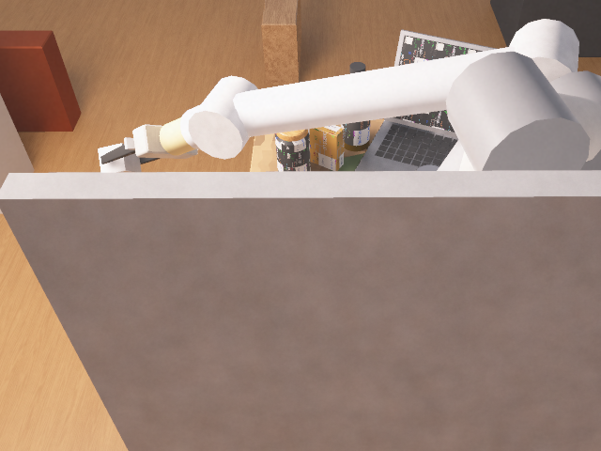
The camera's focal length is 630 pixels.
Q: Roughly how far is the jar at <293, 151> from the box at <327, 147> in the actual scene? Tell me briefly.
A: Estimated: 8.3 centimetres.
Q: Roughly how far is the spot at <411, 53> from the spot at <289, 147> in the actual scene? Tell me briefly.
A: Estimated: 33.9 centimetres.
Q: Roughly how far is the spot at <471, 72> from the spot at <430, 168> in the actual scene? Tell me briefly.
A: Estimated: 52.5 centimetres.
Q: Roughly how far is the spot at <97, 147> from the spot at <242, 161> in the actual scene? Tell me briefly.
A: Estimated: 57.2 centimetres.
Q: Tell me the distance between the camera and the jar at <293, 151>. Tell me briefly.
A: 115.8 centimetres.
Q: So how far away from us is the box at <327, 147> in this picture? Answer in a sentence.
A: The depth is 120.7 centimetres.
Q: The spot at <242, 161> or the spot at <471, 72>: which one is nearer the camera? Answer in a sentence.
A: The nearer one is the spot at <471, 72>.
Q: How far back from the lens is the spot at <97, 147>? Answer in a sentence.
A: It's roughly 245.1 centimetres from the lens.
